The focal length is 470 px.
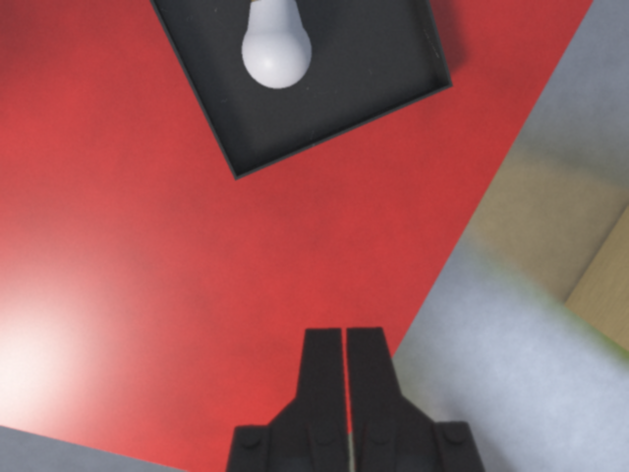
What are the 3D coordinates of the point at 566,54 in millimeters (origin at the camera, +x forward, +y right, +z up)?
(1113, 595, 428)

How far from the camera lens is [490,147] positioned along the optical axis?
348 millimetres

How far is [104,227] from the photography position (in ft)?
1.073

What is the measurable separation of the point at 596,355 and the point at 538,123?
2.438ft

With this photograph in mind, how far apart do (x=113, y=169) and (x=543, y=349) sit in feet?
4.529

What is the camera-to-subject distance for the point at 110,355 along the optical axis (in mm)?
357

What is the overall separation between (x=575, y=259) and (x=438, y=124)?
3.781 feet

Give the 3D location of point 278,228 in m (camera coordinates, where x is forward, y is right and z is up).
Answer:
(0.345, -0.026, 0.005)

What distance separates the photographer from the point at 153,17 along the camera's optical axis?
0.291 m

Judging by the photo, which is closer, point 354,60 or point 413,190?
point 354,60

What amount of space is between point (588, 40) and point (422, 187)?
1.036m

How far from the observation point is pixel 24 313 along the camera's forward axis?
0.338m

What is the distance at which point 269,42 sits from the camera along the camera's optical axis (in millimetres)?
265

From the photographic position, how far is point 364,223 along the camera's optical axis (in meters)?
0.353

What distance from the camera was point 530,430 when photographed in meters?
1.466

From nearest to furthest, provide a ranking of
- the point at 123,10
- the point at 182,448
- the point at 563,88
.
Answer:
the point at 123,10
the point at 182,448
the point at 563,88

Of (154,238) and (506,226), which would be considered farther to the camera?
(506,226)
